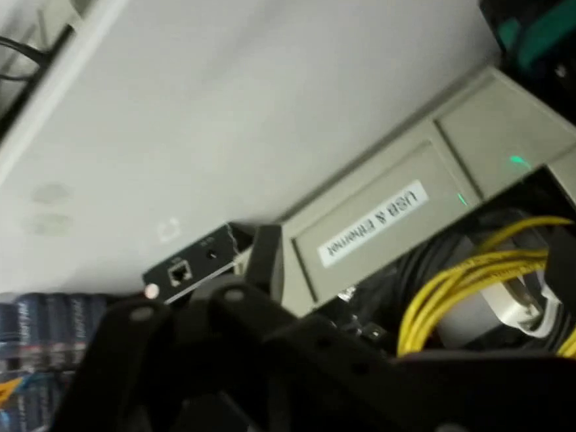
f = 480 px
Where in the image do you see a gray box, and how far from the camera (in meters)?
x=496, y=140, 0.224 m
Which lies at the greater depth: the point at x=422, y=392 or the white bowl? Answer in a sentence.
I'd need a view that shows the white bowl, and this one doesn't.
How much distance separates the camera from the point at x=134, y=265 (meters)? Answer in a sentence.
It's about 0.337 m away.
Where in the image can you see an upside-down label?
x=374, y=223
